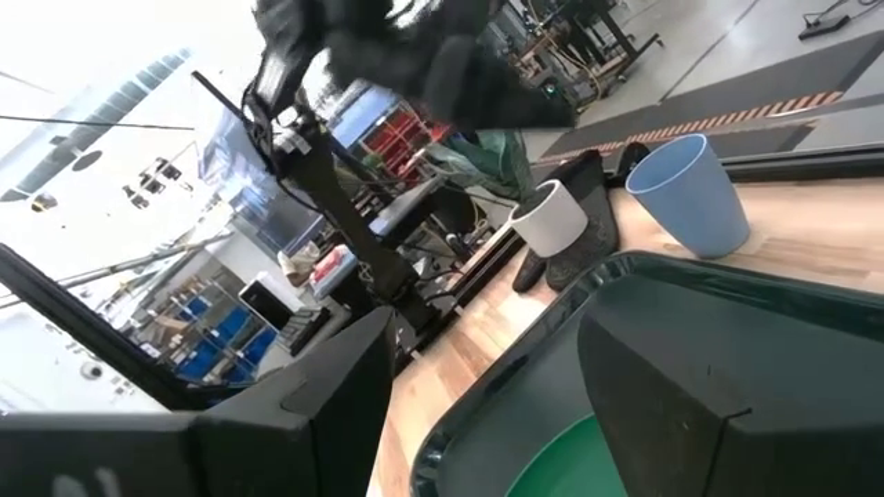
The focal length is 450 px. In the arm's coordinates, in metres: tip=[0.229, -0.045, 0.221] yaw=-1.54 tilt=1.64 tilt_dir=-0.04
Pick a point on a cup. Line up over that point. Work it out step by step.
Cup: at (680, 184)
Where the gripper would land: below the picture
Error right in the picture ~ 0.145 m
Error up in the picture ~ 0.301 m
Picture right, in the arm's axes = (cos(yaw), sin(yaw)) = (cos(-1.54), sin(-1.54)) = (0.031, -1.000)
Picture up, in the arm's axes = (-sin(yaw), cos(yaw)) = (1.000, 0.031)
Move = error right * picture right + error up * picture up = 0.145 * (0.031, -1.000) + 0.301 * (1.000, 0.031) = (0.305, -0.136) m
Goal = tip + move = (0.229, -0.045) + (0.305, -0.136) = (0.534, -0.181) m
Distance to move = sqrt(0.305**2 + (-0.136)**2) = 0.334 m
Lined up to begin with (within 0.02 m)? 0.334 >= 0.02, so no
